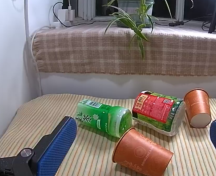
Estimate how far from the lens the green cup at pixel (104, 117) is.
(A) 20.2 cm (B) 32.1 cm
B

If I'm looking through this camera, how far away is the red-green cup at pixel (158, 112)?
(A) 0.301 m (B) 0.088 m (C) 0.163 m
A

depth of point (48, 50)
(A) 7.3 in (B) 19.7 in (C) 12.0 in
B

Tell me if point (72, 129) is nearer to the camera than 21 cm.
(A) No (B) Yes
B

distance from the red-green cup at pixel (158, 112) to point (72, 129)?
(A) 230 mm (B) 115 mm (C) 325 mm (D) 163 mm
A

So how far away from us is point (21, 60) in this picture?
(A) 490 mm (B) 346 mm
A

